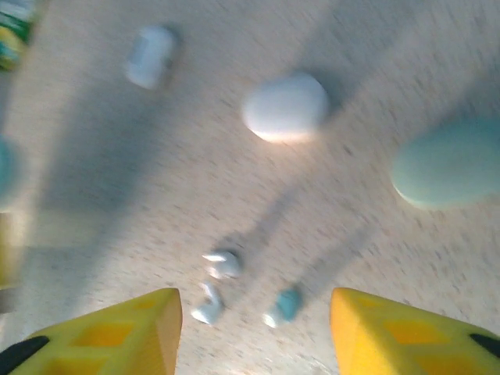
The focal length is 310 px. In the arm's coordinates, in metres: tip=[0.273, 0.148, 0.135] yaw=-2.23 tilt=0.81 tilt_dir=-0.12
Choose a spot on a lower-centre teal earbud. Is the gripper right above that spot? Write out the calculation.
Lower-centre teal earbud: pixel (287, 303)
Spot straight below the gripper: (343, 278)
Gap right in the image: about -0.034 m
Gap up in the image: about -0.015 m
Image right, in the arm's axes = (cos(yaw), sin(yaw)) = (cos(-2.23), sin(-2.23)) = (-0.612, -0.790)
Image up, in the arm's axes = (-sin(yaw), cos(yaw)) = (0.790, -0.612)
Move = gap right * image right + gap up * image up = -0.034 * (-0.612, -0.790) + (-0.015) * (0.790, -0.612) = (0.009, 0.036) m
Goal = tip + move = (0.273, 0.148) + (0.009, 0.036) = (0.282, 0.184) m
Distance to move = sqrt(0.009^2 + 0.036^2) = 0.037 m
Lined up (within 0.02 m)? 0.037 >= 0.02, so no
